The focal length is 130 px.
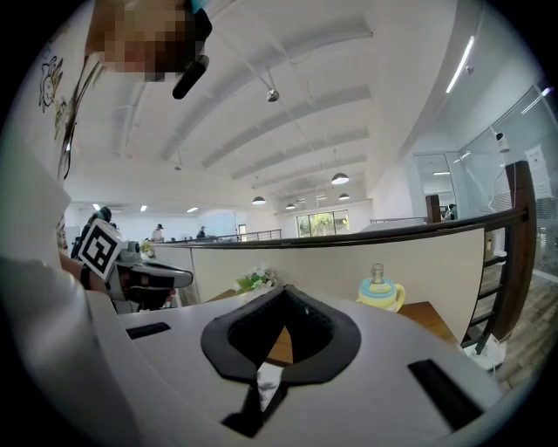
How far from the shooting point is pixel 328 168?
4618 millimetres

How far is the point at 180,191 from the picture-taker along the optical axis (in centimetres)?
371.6

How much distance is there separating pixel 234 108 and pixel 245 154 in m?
1.677

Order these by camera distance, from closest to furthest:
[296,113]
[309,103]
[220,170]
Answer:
1. [309,103]
2. [296,113]
3. [220,170]

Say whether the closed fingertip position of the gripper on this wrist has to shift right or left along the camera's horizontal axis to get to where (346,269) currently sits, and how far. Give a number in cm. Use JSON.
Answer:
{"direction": "right", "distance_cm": 23.5}

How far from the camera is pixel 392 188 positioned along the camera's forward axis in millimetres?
2749

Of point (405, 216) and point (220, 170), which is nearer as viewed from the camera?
point (405, 216)

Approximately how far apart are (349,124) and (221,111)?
3.199 m

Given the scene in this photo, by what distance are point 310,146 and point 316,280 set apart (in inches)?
163.42

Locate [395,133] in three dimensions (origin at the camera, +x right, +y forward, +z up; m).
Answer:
(1.994, 1.687, 1.610)

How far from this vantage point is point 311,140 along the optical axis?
138.71 inches

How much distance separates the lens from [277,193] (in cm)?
620.8

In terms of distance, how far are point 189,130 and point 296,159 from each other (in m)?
3.315

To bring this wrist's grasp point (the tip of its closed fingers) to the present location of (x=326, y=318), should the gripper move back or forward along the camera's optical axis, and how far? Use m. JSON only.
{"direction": "back", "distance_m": 0.043}

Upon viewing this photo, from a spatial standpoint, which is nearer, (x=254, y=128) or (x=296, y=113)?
(x=296, y=113)

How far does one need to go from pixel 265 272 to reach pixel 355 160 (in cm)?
515.9

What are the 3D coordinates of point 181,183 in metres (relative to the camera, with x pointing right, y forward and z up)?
(-3.543, 3.703, 1.292)

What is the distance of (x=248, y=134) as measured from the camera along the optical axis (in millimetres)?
3119

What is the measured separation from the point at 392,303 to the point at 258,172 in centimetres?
525.9

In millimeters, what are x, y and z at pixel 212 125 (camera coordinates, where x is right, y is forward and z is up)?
(-1747, 2471, 2295)

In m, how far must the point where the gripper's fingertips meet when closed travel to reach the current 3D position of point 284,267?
0.484

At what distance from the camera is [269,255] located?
600 mm

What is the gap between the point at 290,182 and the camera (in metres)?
5.724

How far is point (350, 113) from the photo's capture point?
2.516 meters

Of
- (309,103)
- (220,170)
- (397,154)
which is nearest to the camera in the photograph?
(397,154)

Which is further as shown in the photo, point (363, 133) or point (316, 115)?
point (363, 133)

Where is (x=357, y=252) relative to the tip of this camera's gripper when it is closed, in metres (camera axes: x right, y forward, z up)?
(0.269, 0.329, -0.060)
